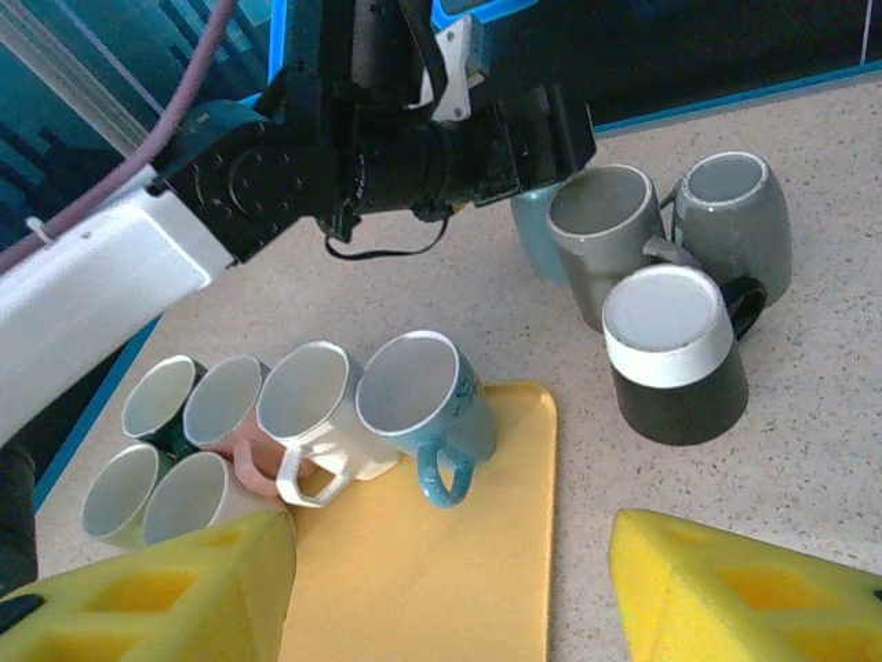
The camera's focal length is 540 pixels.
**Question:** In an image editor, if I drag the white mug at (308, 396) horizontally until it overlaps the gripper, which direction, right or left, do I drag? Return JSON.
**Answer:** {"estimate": "right"}

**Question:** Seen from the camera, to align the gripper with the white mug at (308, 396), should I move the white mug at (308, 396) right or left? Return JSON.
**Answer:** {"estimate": "right"}

